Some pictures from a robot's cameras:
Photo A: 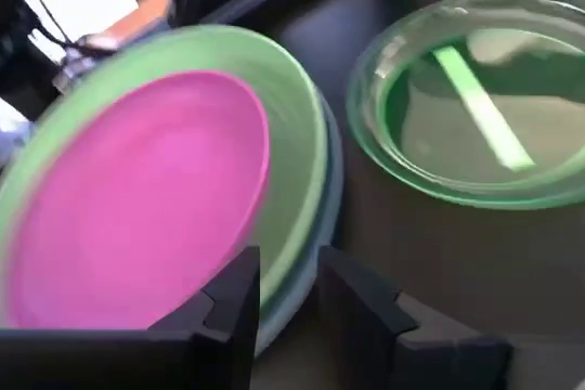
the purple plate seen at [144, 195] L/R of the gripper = left
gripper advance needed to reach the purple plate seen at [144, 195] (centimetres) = 14
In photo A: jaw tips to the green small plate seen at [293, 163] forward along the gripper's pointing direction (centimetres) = 10
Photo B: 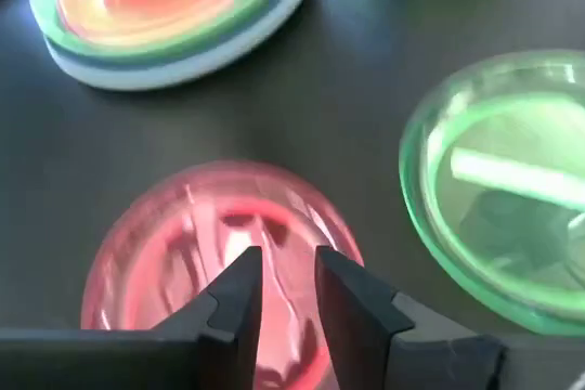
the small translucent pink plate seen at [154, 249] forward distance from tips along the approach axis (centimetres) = 11
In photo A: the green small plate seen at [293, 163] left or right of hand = right
